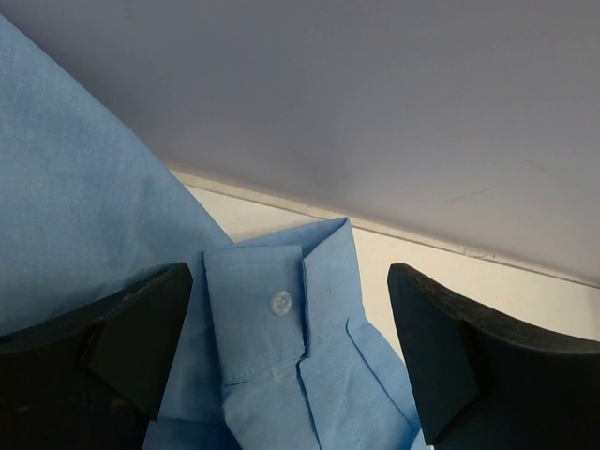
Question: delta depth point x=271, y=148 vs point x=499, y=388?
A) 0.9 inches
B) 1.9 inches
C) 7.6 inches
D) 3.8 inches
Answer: D)

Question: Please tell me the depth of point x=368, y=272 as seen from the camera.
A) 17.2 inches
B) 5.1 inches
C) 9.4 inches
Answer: C)

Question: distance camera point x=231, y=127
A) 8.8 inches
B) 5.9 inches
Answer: B)

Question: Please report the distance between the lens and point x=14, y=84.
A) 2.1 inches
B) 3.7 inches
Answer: B)

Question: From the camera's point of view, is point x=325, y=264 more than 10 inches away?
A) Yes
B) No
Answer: B)

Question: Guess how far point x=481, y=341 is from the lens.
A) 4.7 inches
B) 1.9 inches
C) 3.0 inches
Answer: C)

